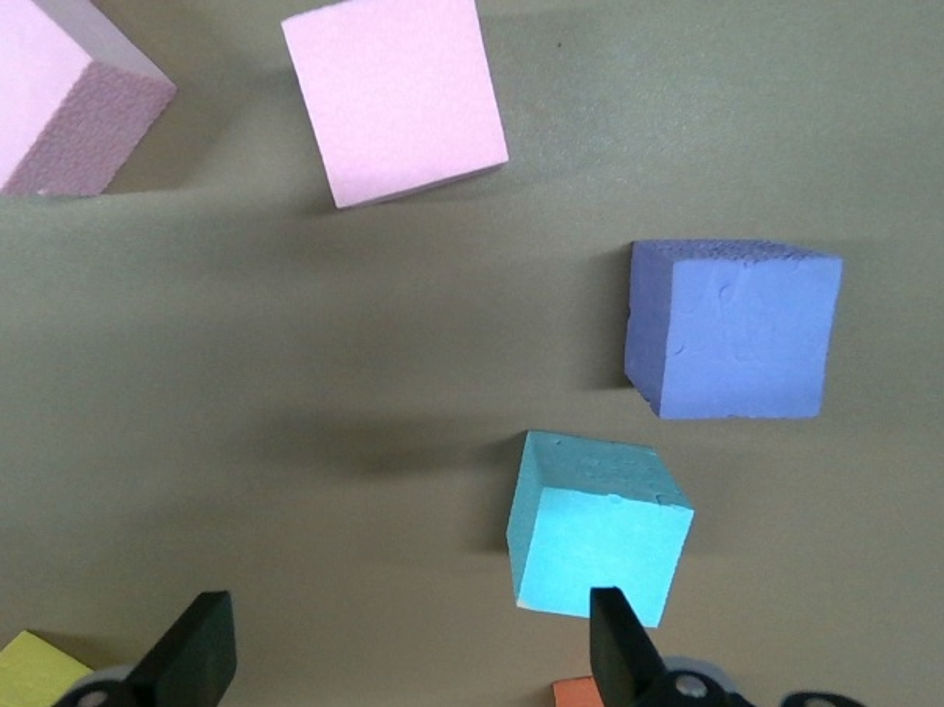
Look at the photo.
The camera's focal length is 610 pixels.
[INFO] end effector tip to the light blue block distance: 10.5 cm
